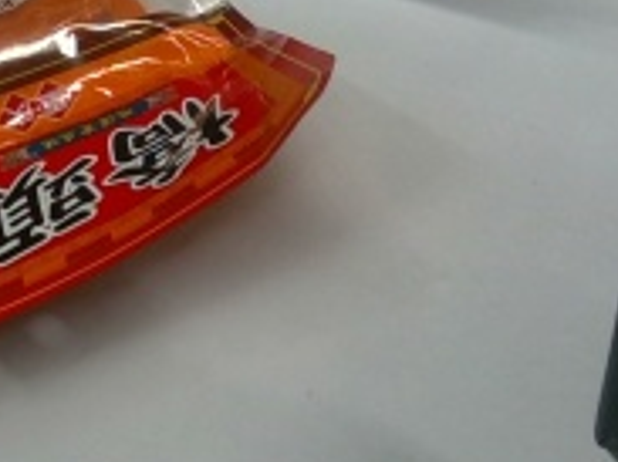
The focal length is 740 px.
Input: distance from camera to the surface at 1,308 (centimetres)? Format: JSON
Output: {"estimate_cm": 15.1}
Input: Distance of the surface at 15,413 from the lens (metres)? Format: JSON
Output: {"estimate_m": 0.153}
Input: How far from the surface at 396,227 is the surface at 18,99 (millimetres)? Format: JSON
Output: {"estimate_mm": 100}
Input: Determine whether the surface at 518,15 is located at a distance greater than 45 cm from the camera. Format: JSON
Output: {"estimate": false}
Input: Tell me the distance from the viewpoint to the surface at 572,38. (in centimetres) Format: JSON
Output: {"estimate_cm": 21.0}
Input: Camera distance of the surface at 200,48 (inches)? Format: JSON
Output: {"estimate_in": 7.3}
